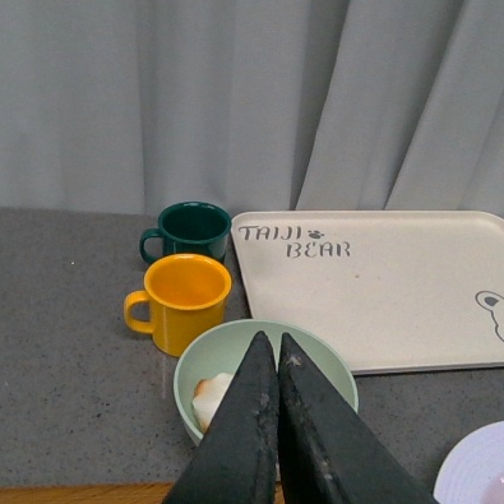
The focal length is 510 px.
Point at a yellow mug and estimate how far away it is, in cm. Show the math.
Position in the image: (186, 286)
Edges: (152, 338), (212, 259)
Apparent span = sqrt((212 - 152)^2 + (338 - 259)^2) = 99 px
Physical span: about 9.0 cm
Distance from the camera = focal length * physical span / apparent span = 510 * 9.0 / 99 = 46.4 cm
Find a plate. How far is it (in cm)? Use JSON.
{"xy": [407, 290], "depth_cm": 56.4}
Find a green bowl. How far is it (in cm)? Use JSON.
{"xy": [217, 351], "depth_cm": 41.8}
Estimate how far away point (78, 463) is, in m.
0.369
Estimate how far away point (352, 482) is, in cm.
6.3
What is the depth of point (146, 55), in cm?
56.0
